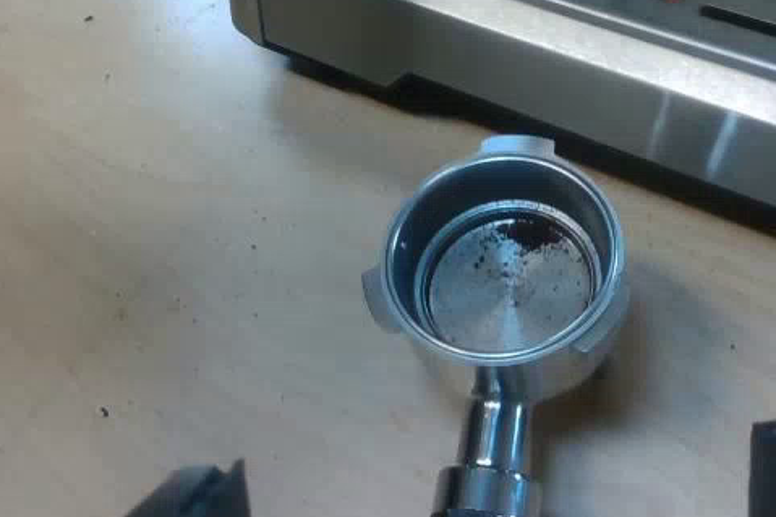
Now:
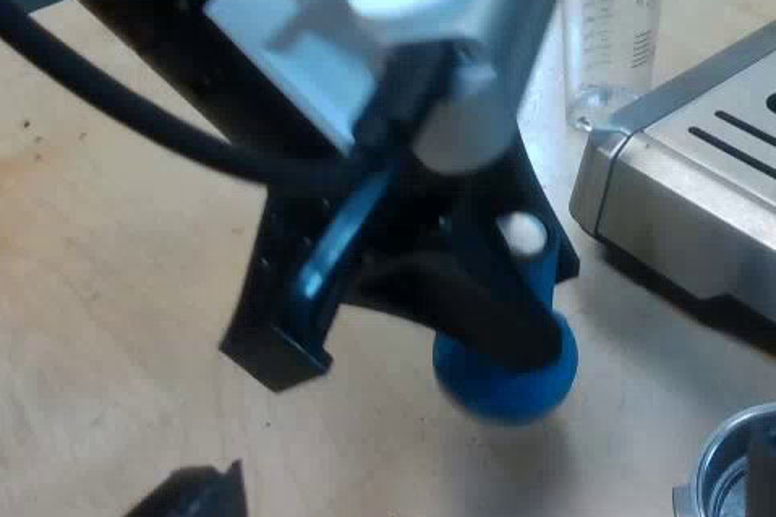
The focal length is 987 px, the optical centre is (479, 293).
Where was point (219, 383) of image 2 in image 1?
out of view
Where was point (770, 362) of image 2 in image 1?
[477, 134]
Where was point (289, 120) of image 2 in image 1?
out of view
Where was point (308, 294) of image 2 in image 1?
out of view
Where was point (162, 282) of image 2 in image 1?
out of view
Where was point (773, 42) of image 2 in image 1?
out of view
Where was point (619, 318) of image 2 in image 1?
[316, 130]
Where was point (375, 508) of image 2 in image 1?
[82, 403]
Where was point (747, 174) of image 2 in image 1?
out of view
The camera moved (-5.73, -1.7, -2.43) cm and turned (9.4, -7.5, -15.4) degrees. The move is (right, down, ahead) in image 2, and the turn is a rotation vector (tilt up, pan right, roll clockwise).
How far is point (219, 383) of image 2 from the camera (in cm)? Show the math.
Same point in image 1: out of view, so can't triangulate
Estimated depth ≈ 37.9 cm
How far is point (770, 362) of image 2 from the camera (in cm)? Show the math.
Same point in image 1: (477, 134)
Lens distortion: small
Without the rotation = (477, 134) rotated by (-9.4, 7.5, 15.4) degrees = (626, 317)
Disparity in x = 626 - 770 = -144 px
Pixels from centre = 626 - 479 = 147 px
Depth = (focal length · move right - pixels from centre · move ahead) / disparity = (987 · (-5.73) - 147 · (-2.43)) / (-144) = (-5655.51 - (-357.21)) / (-144) = -5298.3 / (-144) = 36.8 cm
